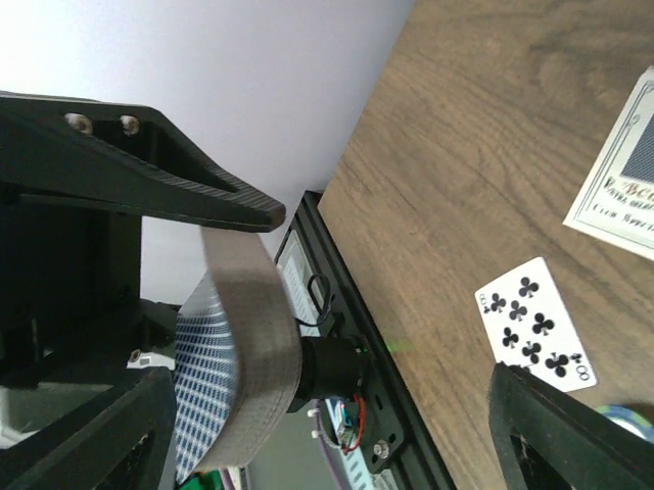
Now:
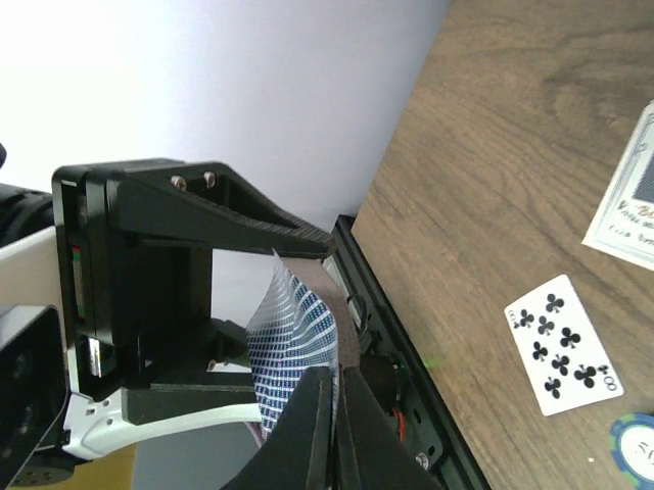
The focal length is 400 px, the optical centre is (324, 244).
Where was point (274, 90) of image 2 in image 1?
[238, 48]
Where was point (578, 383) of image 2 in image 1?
[549, 371]
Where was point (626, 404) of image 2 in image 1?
[598, 395]
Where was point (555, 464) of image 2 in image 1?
hidden
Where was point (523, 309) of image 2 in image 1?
[495, 293]
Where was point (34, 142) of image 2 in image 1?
out of view
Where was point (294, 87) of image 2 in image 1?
[261, 47]
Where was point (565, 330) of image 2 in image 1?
[538, 316]
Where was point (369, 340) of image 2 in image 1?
[331, 322]
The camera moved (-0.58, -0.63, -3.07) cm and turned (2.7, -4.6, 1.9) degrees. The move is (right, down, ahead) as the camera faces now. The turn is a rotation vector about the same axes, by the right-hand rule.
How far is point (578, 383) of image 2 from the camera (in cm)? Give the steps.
Same point in image 1: (549, 371)
Lens distortion: small
With the camera's turn undone = (549, 371) rotated by (-2.7, 4.6, -1.9) degrees = (602, 391)
Disparity in x = 602 - 578 = 24 px
Pixels from centre = 602 - 324 = 278 px
Depth = (focal length * move right - pixels from centre * move ahead) / disparity = (400 * (-0.58) - 278 * (-3.07)) / 24 = (-232 - (-853.46)) / 24 = 621.46 / 24 = 25.9 cm
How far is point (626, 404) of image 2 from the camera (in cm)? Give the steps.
Same point in image 1: (598, 395)
Lens distortion: small
With the camera's turn undone = (598, 395) rotated by (-2.7, 4.6, -1.9) degrees = (660, 417)
Disparity in x = 660 - 626 = 34 px
Pixels from centre = 660 - 324 = 336 px
Depth = (focal length * move right - pixels from centre * move ahead) / disparity = (400 * (-0.58) - 336 * (-3.07)) / 34 = (-232 - (-1031.52)) / 34 = 799.52 / 34 = 23.5 cm
